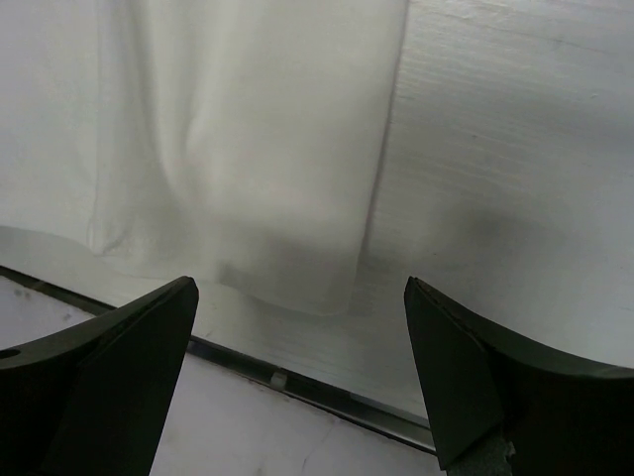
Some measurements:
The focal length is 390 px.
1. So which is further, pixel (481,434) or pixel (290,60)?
Pixel (290,60)
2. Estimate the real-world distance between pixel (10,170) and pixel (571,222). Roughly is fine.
10 inches
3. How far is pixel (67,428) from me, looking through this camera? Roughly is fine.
3 inches
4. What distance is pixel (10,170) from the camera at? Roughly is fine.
7 inches
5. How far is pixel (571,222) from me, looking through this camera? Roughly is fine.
5 inches
